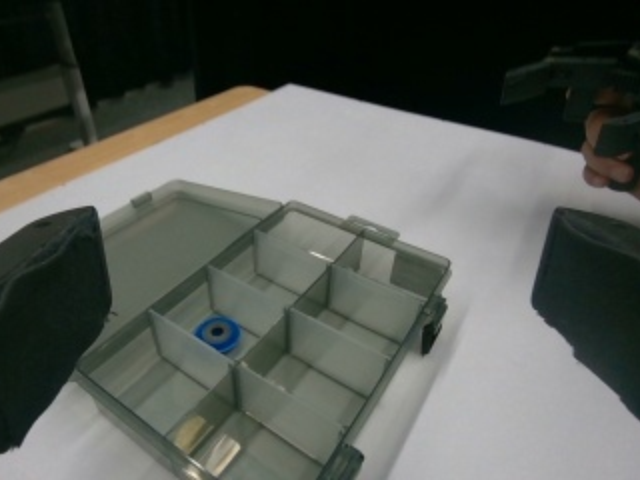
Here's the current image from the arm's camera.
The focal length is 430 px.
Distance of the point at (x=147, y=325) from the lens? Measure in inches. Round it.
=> 10 in
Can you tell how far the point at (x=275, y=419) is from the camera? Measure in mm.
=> 218 mm
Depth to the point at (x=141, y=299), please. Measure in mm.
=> 293 mm
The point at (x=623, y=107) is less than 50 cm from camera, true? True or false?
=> true
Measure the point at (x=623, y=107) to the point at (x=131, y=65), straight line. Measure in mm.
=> 2715 mm
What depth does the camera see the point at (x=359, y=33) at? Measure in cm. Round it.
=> 107 cm
